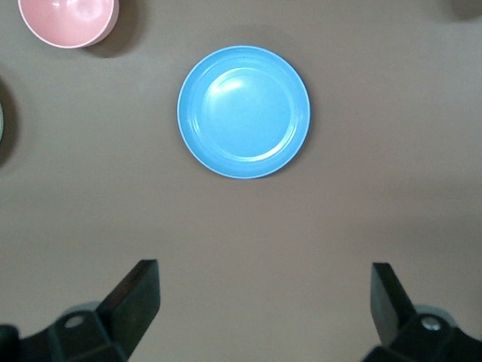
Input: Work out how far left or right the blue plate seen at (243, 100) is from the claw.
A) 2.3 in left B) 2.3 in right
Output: A
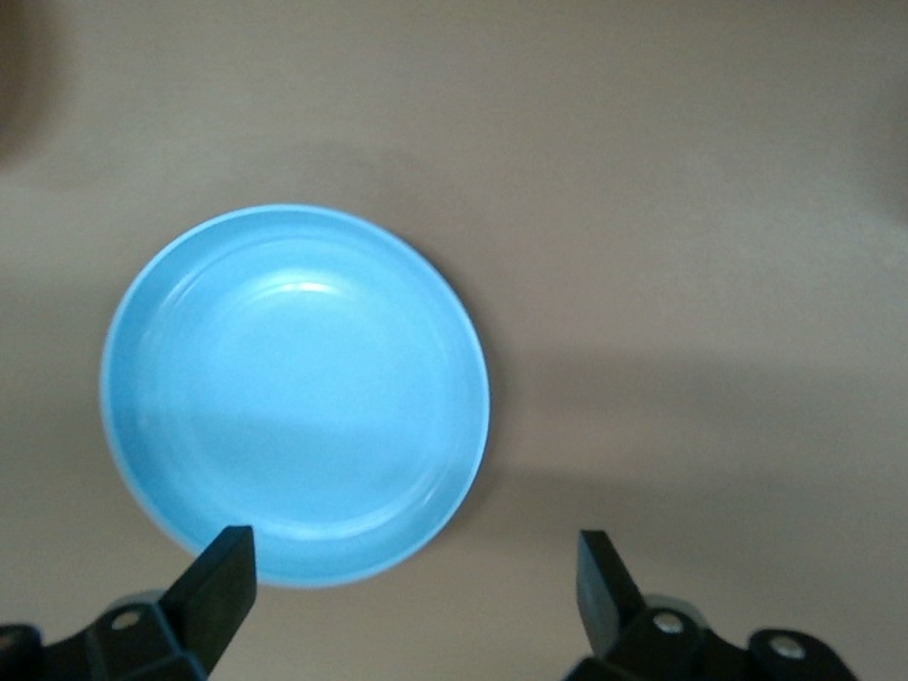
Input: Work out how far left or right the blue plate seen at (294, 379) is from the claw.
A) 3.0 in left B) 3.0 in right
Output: A
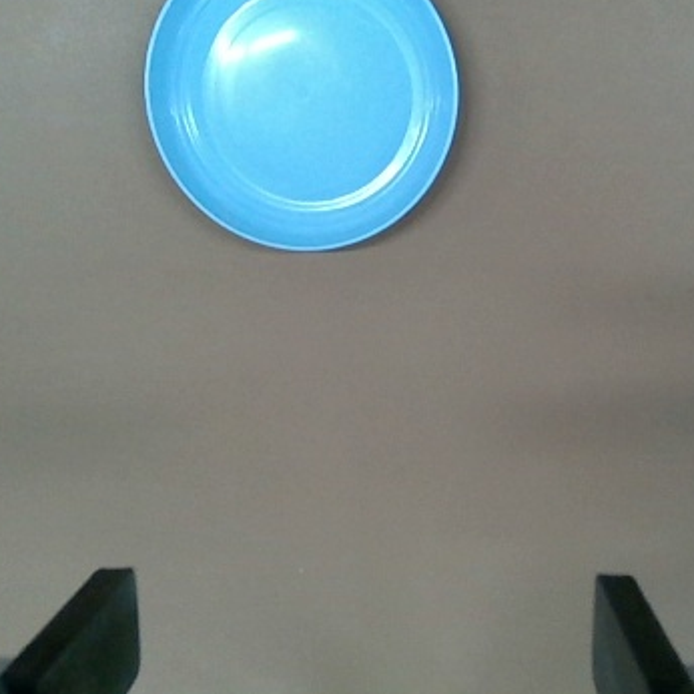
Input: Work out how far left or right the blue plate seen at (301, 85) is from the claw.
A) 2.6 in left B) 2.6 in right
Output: A
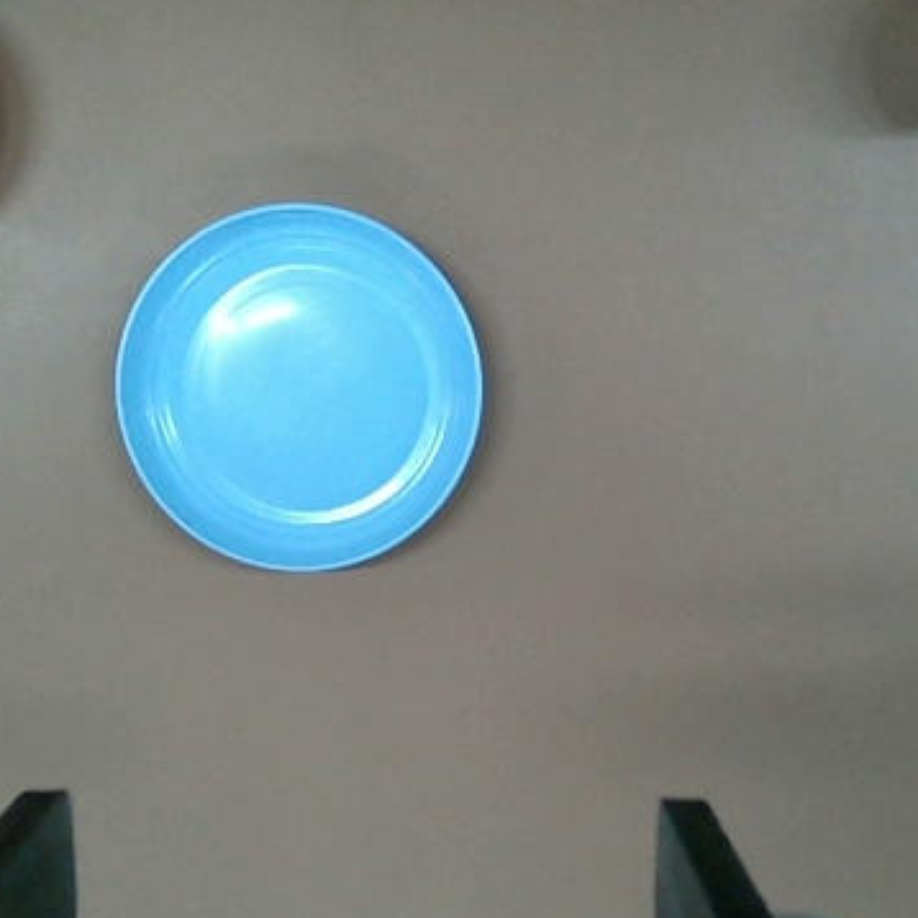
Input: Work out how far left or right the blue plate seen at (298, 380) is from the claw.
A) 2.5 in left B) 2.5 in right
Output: A
